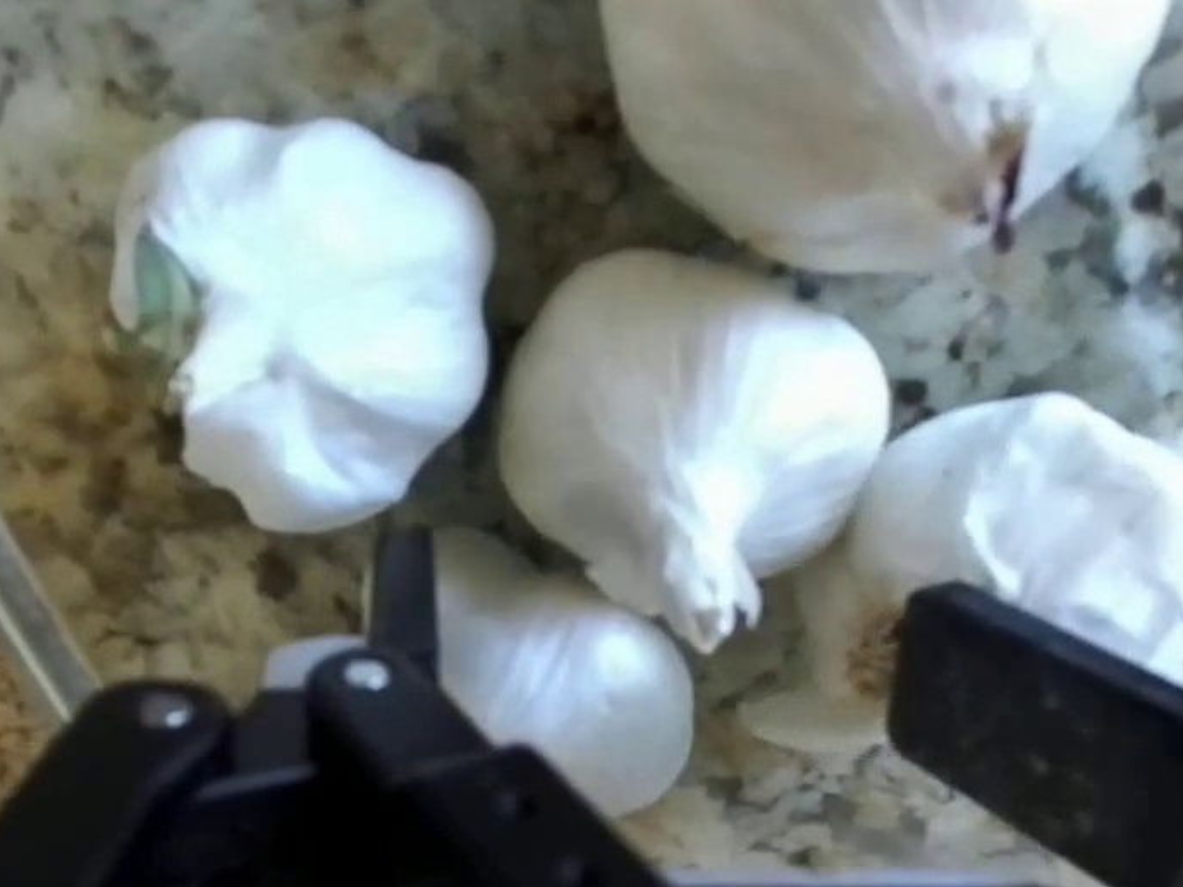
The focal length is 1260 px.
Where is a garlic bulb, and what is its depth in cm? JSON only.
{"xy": [881, 33], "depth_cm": 12.2}
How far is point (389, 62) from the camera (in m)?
0.173
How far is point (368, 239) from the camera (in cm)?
15.1
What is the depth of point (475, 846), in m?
0.090
